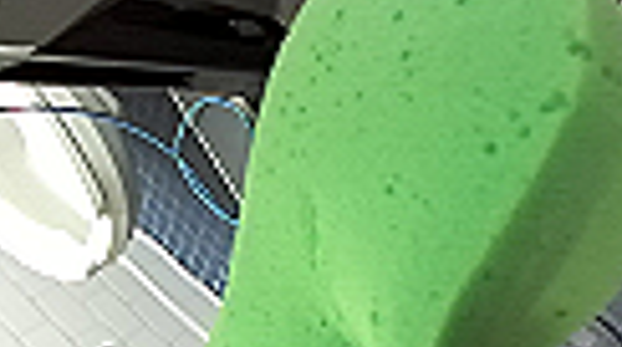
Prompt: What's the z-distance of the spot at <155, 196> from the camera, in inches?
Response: 49.2 in.

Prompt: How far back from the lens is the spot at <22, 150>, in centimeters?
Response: 93.5 cm.

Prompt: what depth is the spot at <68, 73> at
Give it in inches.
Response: 12.5 in.

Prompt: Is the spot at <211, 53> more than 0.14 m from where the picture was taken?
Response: Yes.

